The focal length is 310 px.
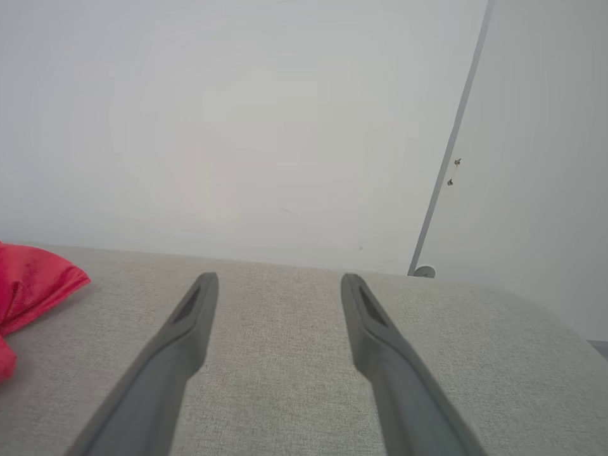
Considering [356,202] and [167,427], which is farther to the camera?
[356,202]

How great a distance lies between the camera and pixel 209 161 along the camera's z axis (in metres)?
0.519

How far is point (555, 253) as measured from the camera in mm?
646

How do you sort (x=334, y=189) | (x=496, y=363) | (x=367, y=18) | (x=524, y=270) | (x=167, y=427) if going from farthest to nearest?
(x=524, y=270)
(x=334, y=189)
(x=367, y=18)
(x=496, y=363)
(x=167, y=427)

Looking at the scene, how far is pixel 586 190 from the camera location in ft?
1.961

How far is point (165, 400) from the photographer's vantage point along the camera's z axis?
0.062 meters

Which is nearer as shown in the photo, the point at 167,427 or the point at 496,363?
the point at 167,427

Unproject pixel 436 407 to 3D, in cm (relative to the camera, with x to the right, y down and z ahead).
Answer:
(2.7, 3.7, 6.3)

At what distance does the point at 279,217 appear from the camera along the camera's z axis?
0.559m

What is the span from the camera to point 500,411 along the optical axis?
0.761 feet

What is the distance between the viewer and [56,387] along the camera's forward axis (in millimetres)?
195

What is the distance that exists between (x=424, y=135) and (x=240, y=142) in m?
0.286

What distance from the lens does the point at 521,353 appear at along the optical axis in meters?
0.302

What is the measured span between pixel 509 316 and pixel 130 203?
1.948 ft

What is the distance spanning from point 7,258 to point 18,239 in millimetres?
458

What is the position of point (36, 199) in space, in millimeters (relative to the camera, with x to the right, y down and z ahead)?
(-499, -55, 540)

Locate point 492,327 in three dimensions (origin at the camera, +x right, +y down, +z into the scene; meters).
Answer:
(0.197, 0.105, 0.334)

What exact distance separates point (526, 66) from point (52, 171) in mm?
804

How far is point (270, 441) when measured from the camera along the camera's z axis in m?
0.185

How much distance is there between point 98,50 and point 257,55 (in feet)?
0.781

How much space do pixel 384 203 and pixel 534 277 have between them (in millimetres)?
389

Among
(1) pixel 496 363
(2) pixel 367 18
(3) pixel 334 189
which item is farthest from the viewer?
(3) pixel 334 189
